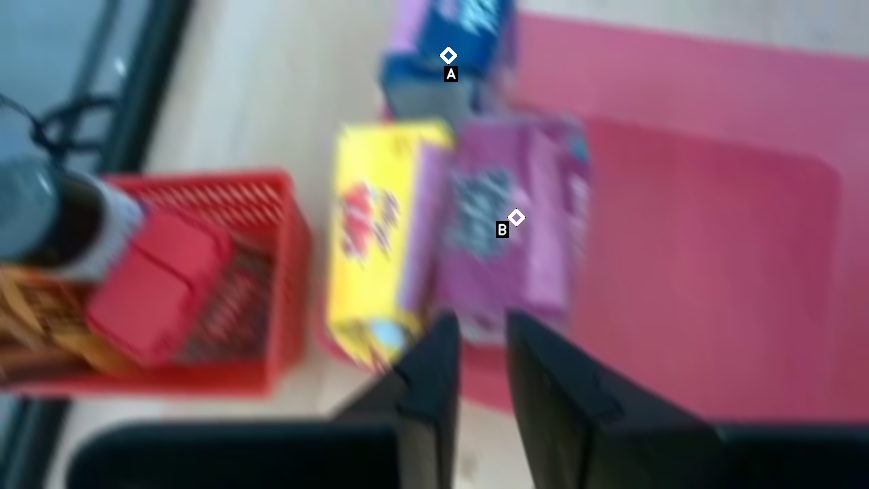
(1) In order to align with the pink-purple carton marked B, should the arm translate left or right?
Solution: Right
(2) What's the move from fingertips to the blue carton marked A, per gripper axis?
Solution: Left 0.007 m, up 0.066 m, forward 0.062 m
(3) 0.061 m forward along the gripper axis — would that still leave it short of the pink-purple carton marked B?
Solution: No
